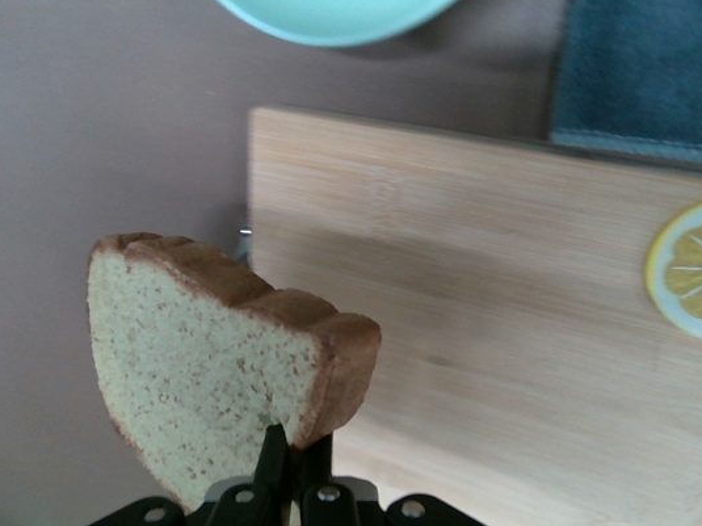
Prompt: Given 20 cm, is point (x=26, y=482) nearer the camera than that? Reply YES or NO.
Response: NO

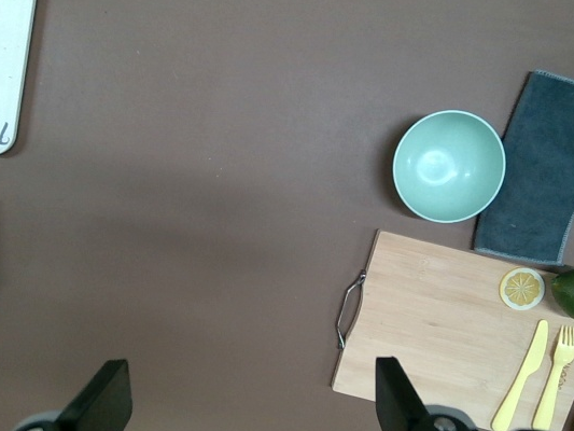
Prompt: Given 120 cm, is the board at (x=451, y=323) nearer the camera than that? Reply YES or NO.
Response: YES

